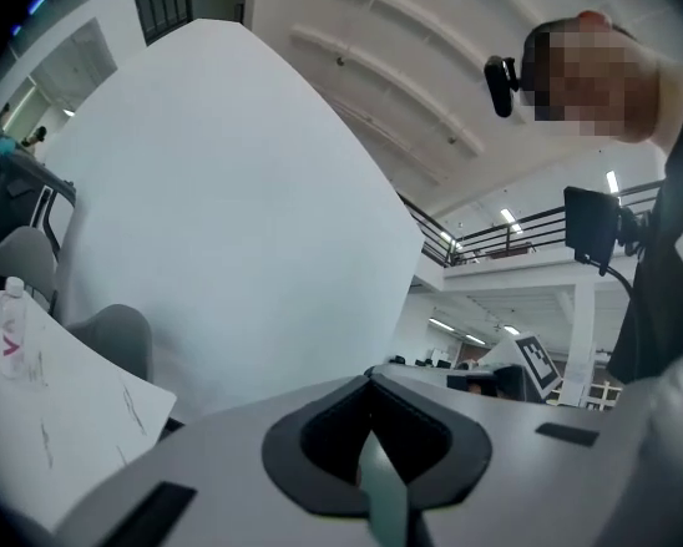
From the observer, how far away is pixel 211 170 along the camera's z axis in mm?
1035

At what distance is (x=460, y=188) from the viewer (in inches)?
151.06

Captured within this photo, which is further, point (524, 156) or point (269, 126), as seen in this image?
point (524, 156)

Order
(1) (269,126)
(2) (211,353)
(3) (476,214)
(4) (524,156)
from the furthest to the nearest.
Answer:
(3) (476,214) > (4) (524,156) > (1) (269,126) > (2) (211,353)

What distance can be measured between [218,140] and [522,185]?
5.217 metres

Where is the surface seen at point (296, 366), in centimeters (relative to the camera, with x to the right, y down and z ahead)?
(-29.1, 57.6, 109.1)

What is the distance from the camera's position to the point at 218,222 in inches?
40.94

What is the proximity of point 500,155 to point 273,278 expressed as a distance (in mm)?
4767

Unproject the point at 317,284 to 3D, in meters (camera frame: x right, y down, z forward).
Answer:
(-0.153, 0.070, 1.181)

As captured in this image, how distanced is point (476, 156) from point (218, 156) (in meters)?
4.727

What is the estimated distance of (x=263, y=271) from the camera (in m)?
1.097

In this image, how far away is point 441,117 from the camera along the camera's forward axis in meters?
2.890

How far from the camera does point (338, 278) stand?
122.2 centimetres

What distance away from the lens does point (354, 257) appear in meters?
1.269

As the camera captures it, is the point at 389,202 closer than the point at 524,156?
Yes

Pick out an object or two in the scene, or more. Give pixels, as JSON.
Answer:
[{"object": "small bottle", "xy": [9, 325]}]

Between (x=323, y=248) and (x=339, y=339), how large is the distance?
60.0 centimetres

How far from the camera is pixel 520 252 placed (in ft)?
6.983
